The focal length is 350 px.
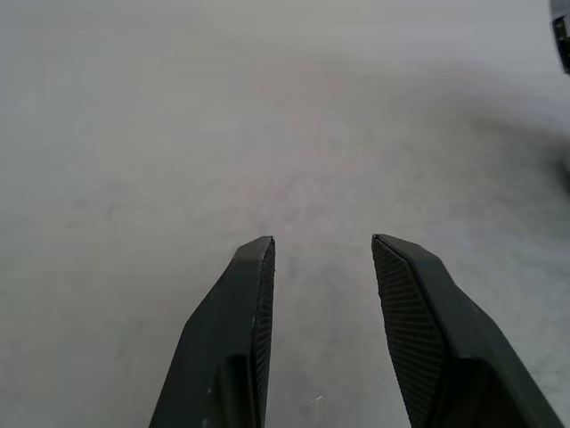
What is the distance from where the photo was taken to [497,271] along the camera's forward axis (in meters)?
0.146

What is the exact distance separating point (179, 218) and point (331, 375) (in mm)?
89

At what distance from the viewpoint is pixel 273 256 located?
9.6 centimetres

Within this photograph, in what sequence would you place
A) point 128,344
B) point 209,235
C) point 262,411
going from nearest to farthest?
point 262,411 → point 128,344 → point 209,235

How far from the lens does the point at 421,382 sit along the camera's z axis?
0.223ft

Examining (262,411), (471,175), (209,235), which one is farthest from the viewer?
(471,175)

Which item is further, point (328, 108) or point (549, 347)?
point (328, 108)

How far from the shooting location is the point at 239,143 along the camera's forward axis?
180mm

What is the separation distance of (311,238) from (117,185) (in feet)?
0.286

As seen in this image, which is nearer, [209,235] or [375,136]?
[209,235]

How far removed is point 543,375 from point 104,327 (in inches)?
5.69

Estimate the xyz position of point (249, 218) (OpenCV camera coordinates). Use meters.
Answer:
(-0.015, 0.001, 0.150)

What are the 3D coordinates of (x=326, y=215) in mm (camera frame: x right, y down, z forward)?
(18, 0, 154)

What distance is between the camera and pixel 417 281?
7.1cm

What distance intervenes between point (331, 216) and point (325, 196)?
0.040 ft

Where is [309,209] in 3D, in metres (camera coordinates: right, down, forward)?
(0.011, -0.002, 0.156)

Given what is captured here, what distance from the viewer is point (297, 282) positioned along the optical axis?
0.123 metres

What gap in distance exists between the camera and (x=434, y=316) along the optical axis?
0.063 meters

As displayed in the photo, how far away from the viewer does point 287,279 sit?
124 mm

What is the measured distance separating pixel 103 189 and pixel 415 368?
138mm

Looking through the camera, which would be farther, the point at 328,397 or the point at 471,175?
the point at 471,175

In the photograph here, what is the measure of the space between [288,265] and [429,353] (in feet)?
0.236

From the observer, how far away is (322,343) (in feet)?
0.307
